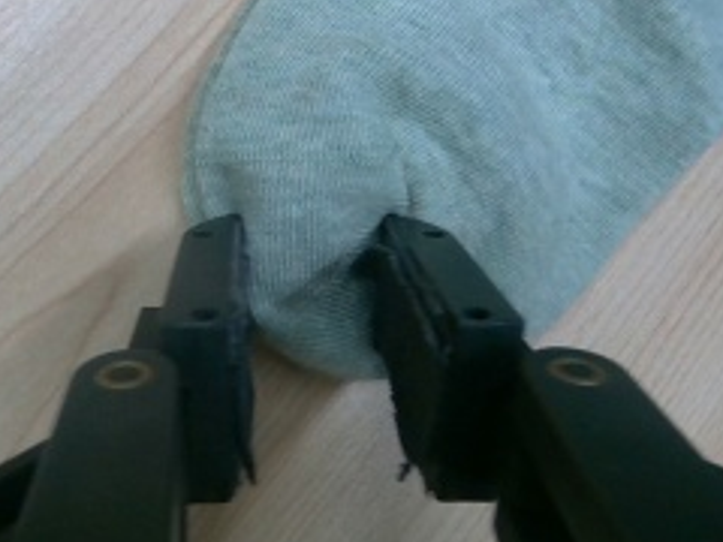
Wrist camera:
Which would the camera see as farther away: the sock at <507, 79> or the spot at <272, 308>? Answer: the sock at <507, 79>
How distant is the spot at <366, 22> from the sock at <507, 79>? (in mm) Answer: 29 mm
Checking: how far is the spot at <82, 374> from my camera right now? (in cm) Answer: 6.8 cm
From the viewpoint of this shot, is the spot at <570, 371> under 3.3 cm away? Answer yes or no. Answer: no
